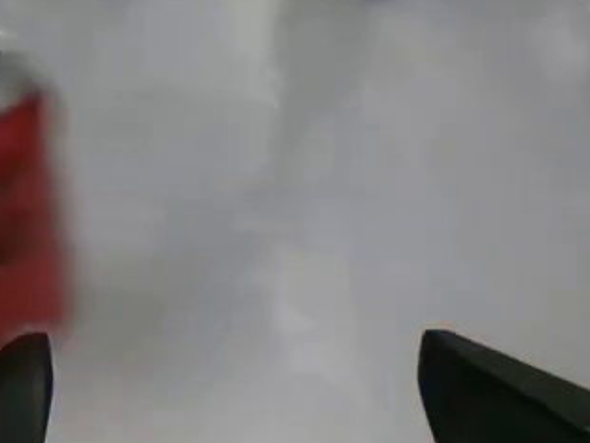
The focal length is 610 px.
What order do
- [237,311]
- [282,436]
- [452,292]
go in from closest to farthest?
[282,436]
[237,311]
[452,292]

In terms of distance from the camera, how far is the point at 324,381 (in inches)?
10.39

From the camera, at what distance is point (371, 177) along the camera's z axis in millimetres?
353

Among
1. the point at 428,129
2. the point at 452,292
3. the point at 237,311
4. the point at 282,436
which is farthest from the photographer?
the point at 428,129

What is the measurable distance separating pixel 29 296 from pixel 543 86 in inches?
14.07

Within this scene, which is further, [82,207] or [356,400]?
[82,207]

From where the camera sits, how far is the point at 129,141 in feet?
1.112

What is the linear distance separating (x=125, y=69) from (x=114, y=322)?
0.610 feet

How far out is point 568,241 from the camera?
13.57 inches

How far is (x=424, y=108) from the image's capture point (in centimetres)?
40.1

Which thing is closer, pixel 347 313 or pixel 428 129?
pixel 347 313

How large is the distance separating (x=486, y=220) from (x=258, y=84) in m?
0.156

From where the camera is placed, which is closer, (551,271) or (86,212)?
(86,212)

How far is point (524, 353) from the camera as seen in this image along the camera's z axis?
0.961 feet

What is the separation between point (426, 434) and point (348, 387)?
35 mm

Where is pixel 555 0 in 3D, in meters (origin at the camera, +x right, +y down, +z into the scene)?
(0.191, -0.164, 0.517)

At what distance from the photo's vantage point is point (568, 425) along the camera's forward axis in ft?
0.249

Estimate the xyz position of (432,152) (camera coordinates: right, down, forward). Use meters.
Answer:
(0.076, -0.039, 0.375)

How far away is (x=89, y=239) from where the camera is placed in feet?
0.948

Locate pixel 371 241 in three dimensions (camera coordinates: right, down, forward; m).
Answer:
(0.037, 0.010, 0.321)

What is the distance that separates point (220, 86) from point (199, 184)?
86 mm

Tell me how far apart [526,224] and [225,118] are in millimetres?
172

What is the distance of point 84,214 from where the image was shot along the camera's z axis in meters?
0.298
